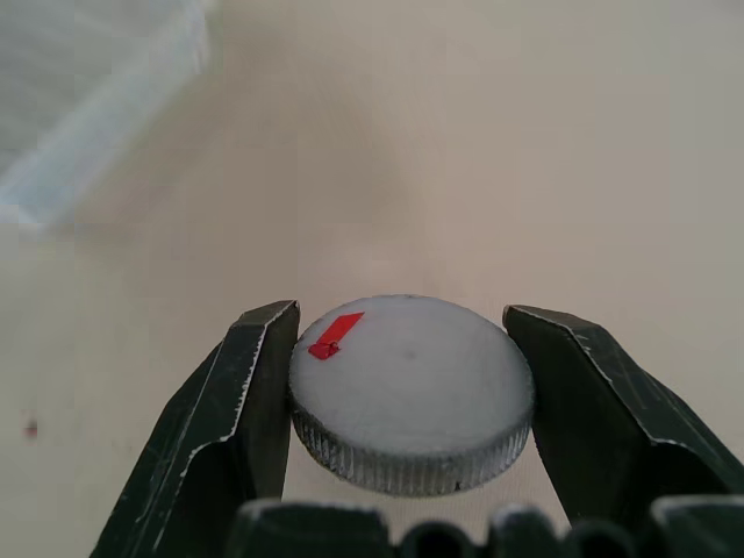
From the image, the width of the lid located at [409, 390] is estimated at 4 cm.
